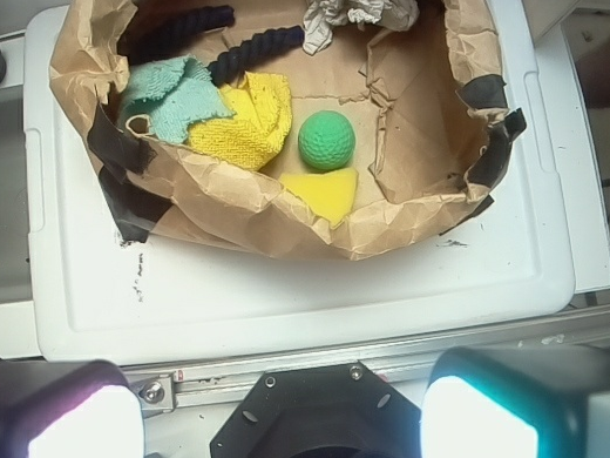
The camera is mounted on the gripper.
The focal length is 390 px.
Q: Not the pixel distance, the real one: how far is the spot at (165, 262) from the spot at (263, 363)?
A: That's roughly 0.10 meters.
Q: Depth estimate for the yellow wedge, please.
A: Its depth is about 0.26 meters.
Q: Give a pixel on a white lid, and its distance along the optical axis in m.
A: (302, 301), 0.28 meters
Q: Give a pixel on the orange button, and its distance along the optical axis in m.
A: No orange button in view, so I can't say.
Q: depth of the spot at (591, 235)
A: Roughly 0.30 meters.
